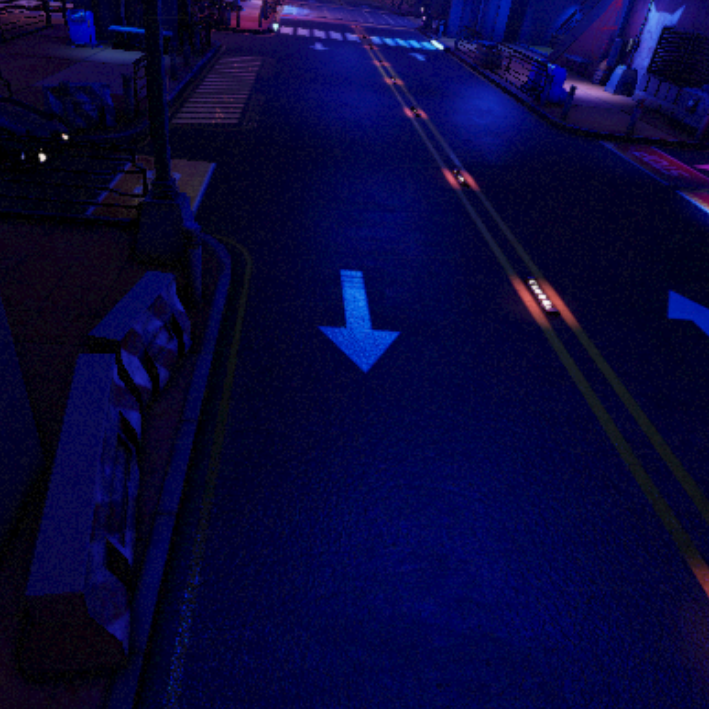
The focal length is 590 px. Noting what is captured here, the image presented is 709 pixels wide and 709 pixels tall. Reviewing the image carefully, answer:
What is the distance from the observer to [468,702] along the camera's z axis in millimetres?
3911

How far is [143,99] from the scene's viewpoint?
57.5 feet

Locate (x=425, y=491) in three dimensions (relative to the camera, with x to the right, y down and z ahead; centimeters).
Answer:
(68, 136, 564)

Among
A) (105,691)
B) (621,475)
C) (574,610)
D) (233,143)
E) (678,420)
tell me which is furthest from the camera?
(233,143)

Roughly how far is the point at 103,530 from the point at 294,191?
10.1 meters

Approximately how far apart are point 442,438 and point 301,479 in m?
1.70

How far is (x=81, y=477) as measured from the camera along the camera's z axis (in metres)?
3.80

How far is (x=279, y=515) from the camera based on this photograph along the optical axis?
5130mm

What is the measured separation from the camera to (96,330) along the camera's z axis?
17.5 ft

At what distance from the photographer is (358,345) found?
25.6 ft

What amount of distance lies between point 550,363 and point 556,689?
4.69m

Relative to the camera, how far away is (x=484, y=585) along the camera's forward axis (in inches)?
189

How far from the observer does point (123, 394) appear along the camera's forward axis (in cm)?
515

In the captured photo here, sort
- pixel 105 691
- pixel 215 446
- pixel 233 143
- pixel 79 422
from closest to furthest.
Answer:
pixel 105 691
pixel 79 422
pixel 215 446
pixel 233 143

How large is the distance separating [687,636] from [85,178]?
12.4m

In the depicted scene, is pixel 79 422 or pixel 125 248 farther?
pixel 125 248

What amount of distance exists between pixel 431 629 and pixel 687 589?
7.84ft

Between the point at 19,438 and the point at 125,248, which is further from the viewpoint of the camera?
the point at 125,248

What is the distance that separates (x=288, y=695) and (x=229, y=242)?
7.81m

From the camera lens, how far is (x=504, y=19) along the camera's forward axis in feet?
144

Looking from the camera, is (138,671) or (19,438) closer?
(138,671)

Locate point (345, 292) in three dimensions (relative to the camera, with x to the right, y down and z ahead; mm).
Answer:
(-165, -903, 9087)

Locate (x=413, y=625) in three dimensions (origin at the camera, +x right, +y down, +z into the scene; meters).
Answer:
(0.45, 2.11, 4.37)
